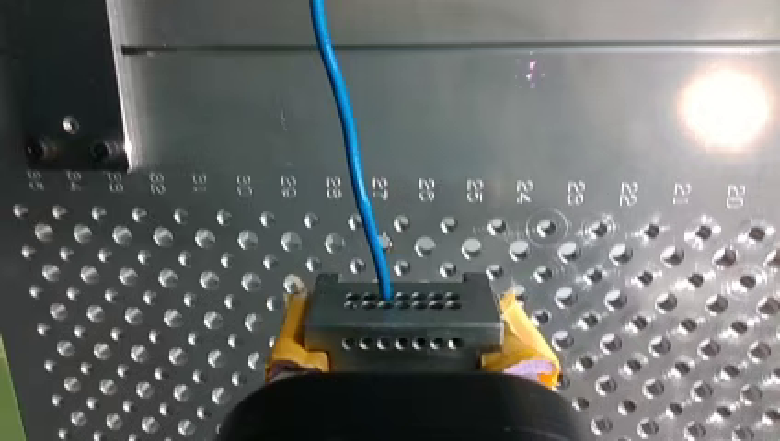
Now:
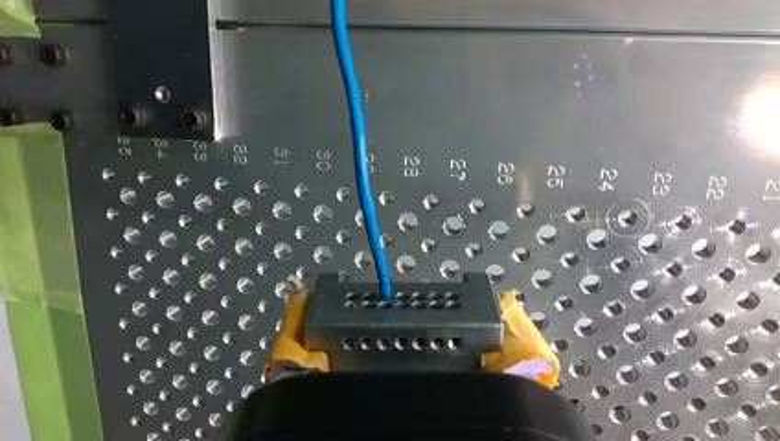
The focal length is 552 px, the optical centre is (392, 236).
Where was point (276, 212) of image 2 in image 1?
[199, 240]
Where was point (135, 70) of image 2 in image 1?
[40, 102]
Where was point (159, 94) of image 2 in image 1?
[67, 125]
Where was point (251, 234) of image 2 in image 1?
[175, 264]
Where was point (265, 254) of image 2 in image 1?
[191, 285]
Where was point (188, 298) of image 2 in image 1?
[115, 335]
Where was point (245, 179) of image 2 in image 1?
[164, 208]
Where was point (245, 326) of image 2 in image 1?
[177, 358]
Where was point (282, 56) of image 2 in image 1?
[193, 80]
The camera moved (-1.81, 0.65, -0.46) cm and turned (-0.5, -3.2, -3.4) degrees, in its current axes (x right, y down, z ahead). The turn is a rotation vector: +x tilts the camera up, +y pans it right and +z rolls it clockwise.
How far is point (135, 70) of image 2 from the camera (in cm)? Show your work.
Match in image 1: (40, 102)
Lens distortion: small
Corrected for the turn = (40, 102) rotated by (0.5, 3.2, 3.4) degrees = (89, 82)
Parallax in x = 89 − 135 = -46 px
Pixels from centre = 89 − 392 = -303 px
Depth = (focal length × move right − pixels from centre × move ahead) ÷ parallax = (552 × (-1.81) − (-303) × (-0.46)) ÷ (-46) = (-999.12 − 139.38) ÷ (-46) = -1138.5 ÷ (-46) = 24.8 cm
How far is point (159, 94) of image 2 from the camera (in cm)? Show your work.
Match in image 1: (67, 125)
Lens distortion: small
Corrected for the turn = (67, 125) rotated by (0.5, 3.2, 3.4) degrees = (114, 106)
Parallax in x = 114 − 159 = -45 px
Pixels from centre = 114 − 392 = -278 px
Depth = (focal length × move right − pixels from centre × move ahead) ÷ parallax = (552 × (-1.81) − (-278) × (-0.46)) ÷ (-45) = (-999.12 − 127.88) ÷ (-45) = -1127 ÷ (-45) = 25.0 cm
